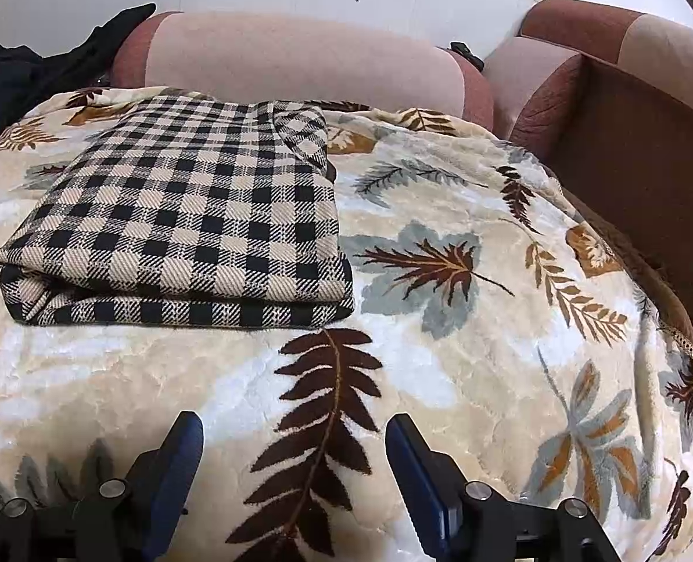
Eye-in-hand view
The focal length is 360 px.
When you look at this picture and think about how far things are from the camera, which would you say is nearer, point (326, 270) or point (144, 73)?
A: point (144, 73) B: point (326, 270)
B
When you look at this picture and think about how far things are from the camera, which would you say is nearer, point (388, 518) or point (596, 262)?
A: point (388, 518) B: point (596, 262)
A
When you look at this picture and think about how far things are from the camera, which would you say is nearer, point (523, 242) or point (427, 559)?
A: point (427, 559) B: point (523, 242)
A
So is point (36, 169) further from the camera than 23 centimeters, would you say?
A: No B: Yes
B
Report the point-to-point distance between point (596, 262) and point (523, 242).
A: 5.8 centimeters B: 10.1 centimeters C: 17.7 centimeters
C
